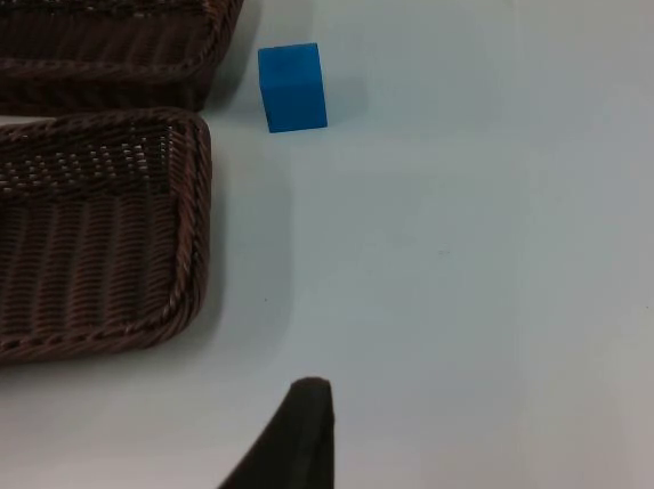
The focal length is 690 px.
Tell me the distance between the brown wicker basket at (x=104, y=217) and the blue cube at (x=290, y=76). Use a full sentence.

The 3D distance between the brown wicker basket at (x=104, y=217) and the blue cube at (x=290, y=76) comes to 6.9 in.

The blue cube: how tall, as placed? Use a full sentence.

The blue cube stands 2.0 in high.

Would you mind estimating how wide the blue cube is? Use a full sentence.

The width across the blue cube works out to 1.9 in.

